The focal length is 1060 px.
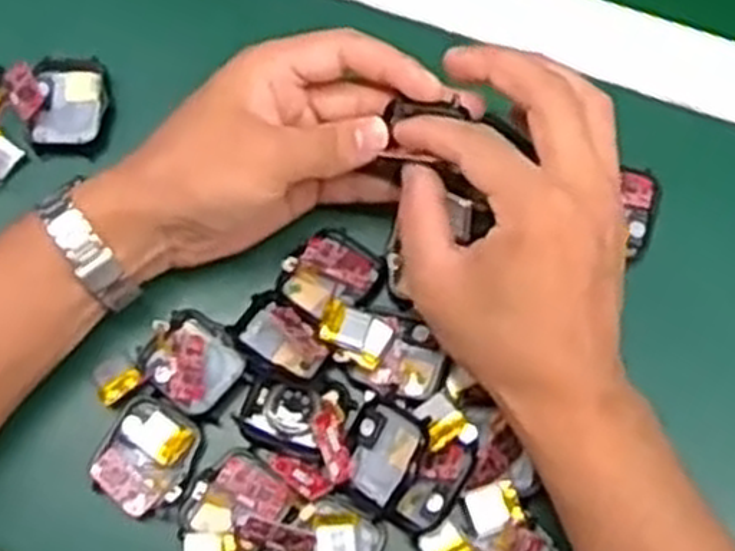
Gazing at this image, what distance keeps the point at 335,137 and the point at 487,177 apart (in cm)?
7.2

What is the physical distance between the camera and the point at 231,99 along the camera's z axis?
426mm

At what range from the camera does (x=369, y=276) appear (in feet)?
1.55

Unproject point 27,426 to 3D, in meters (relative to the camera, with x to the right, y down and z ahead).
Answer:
(-0.145, 0.065, 0.449)

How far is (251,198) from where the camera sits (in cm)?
42.3

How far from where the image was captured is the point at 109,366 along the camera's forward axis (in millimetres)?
457

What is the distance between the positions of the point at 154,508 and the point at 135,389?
5.1cm

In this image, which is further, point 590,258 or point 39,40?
point 39,40

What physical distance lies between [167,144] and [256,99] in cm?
4.0

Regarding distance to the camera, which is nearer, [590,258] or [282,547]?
[590,258]

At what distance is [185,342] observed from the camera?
461mm

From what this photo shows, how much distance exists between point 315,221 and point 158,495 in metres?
0.14

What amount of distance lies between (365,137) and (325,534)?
0.16 m

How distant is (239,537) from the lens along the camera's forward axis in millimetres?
433

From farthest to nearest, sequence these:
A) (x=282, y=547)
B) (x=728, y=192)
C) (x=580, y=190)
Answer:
(x=728, y=192) > (x=282, y=547) > (x=580, y=190)

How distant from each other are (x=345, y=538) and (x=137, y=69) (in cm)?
25.6

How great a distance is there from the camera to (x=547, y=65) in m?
0.41

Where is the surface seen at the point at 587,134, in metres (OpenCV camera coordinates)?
(0.082, -0.052, 0.396)

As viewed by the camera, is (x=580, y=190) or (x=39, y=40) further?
(x=39, y=40)

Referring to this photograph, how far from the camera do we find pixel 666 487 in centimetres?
39.1

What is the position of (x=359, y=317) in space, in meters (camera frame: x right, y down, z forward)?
(-0.003, 0.018, 0.455)

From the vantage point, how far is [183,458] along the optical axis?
0.44m

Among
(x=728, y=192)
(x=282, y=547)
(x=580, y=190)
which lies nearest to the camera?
(x=580, y=190)
